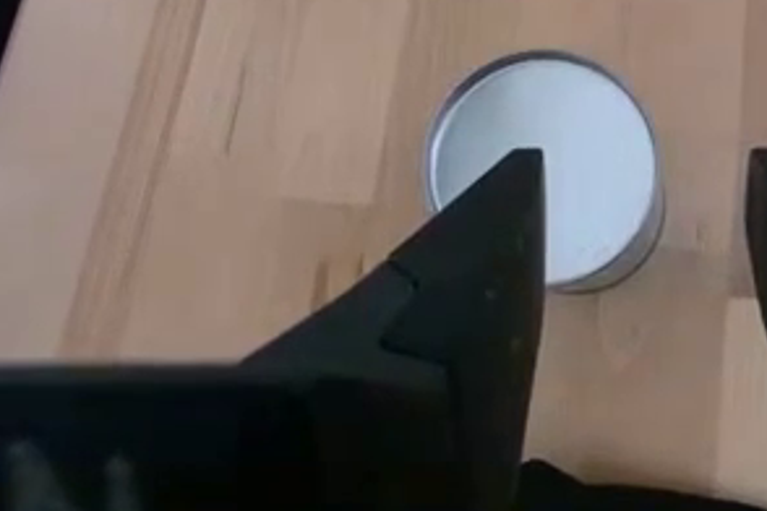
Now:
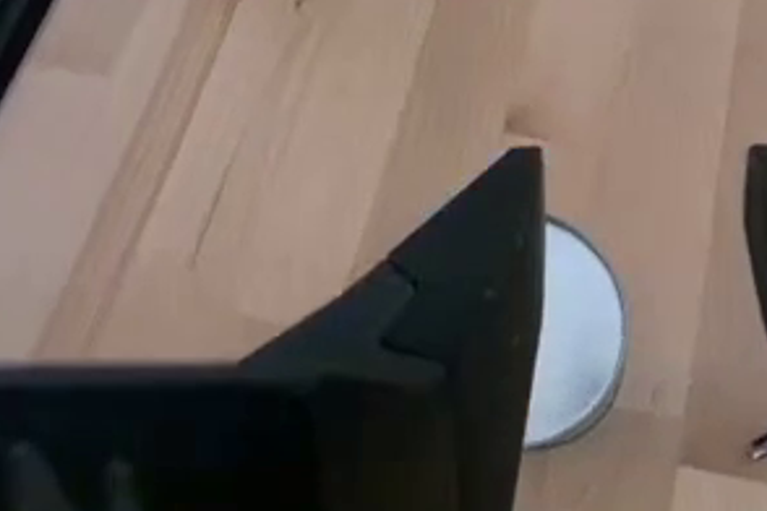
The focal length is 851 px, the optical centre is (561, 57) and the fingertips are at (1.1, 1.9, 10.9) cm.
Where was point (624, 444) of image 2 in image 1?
[672, 282]
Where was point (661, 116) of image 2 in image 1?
out of view
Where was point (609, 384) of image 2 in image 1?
[645, 217]
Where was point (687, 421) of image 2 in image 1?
[733, 256]
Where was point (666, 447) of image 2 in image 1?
[714, 282]
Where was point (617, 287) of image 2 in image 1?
[647, 122]
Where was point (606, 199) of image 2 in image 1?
[631, 43]
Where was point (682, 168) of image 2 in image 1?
[707, 4]
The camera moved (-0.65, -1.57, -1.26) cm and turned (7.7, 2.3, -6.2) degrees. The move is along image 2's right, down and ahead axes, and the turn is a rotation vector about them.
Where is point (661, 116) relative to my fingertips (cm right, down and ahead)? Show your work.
Same point in image 1: out of view, so can't triangulate
Estimated depth ≈ 37.3 cm
Right of the camera = (x - centre x) * depth / focal length = (661 - 561) * 37.3 / 851 = 4.4 cm
Down from the camera = (y - centre y) * depth / focal length = (116 - 57) * 37.3 / 851 = 2.6 cm
Offset = (right, down, depth) - fingertips = (4.4, 2.6, 37.3) - (1.1, 1.9, 10.9) = (3.3, 0.7, 26.4) cm
Between the fingers? no
